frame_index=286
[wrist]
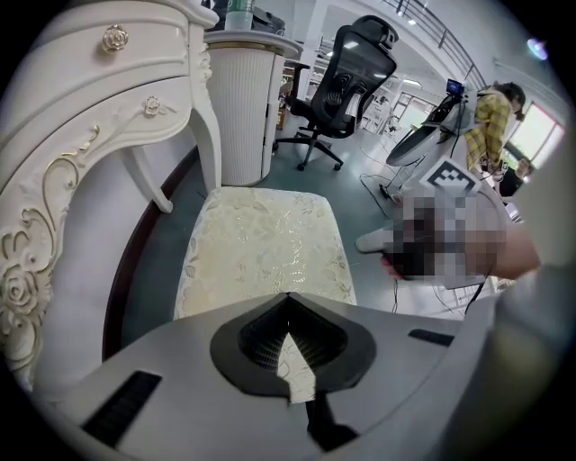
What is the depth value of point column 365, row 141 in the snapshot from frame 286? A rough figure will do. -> About 2041 mm.
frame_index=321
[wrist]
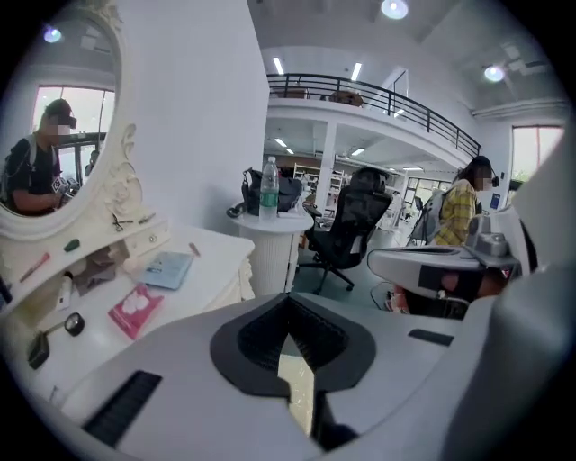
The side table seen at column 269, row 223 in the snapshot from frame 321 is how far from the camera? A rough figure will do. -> Around 703 mm.
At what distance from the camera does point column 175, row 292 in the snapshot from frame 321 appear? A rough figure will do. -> 231 mm from the camera.
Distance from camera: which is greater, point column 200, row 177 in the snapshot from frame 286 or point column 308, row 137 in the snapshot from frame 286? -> Point column 308, row 137 in the snapshot from frame 286 is further.
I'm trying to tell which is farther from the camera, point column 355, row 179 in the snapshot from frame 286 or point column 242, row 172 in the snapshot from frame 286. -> Point column 355, row 179 in the snapshot from frame 286, I'd say.
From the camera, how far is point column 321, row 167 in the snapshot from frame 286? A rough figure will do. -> 1158 mm or so.
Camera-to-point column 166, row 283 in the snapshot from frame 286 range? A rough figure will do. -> Close to 466 mm.
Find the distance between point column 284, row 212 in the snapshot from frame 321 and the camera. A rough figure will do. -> The depth is 874 mm.
